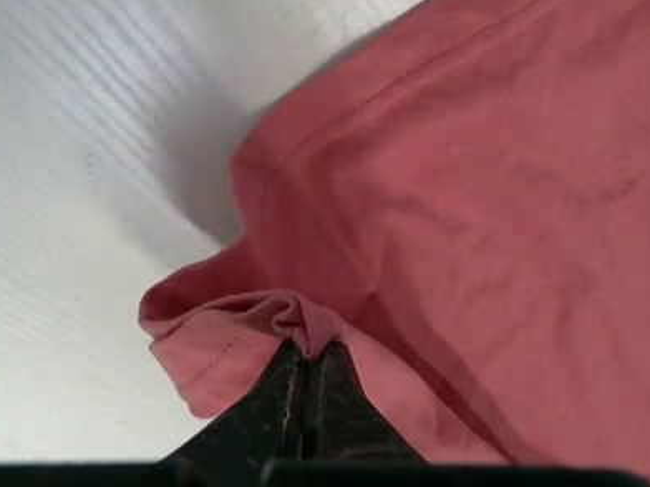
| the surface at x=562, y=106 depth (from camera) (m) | 0.201 |
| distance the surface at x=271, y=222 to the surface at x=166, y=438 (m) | 0.133 |
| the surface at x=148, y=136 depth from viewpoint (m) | 0.188 |
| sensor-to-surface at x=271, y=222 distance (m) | 0.203 |
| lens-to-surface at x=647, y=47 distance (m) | 0.191 |
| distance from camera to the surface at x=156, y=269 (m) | 0.221 |
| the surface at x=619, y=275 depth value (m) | 0.257 |
